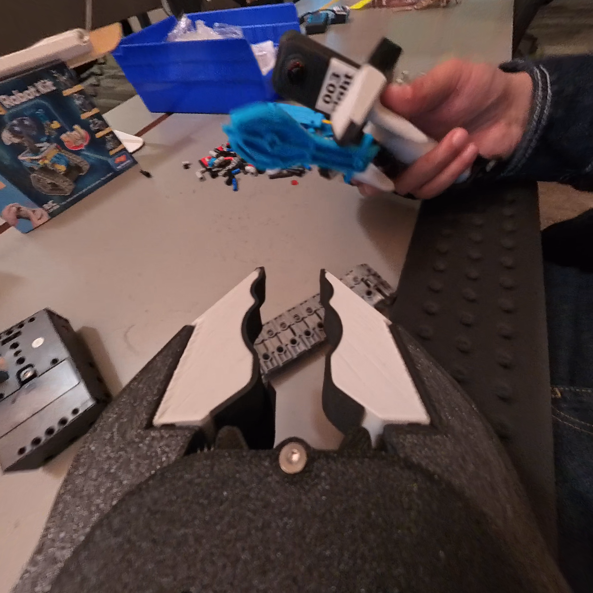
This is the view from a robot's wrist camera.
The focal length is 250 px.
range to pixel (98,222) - 32.4 cm
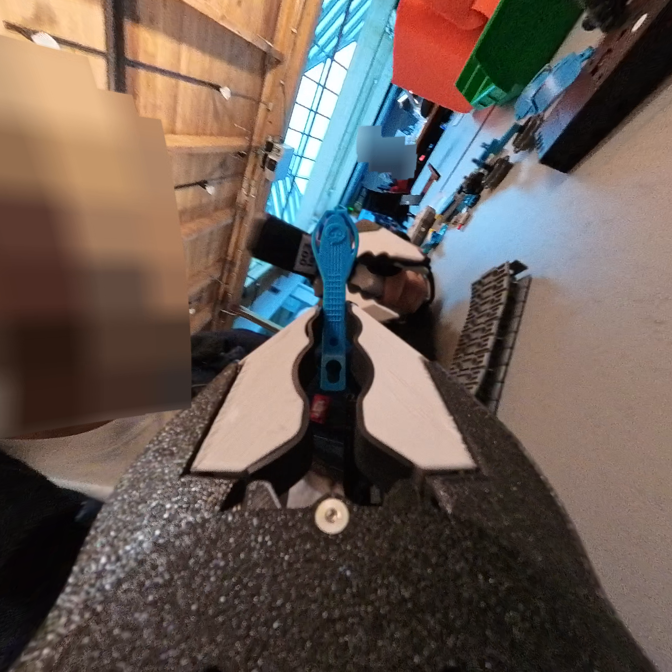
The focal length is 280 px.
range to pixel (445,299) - 33.1 cm
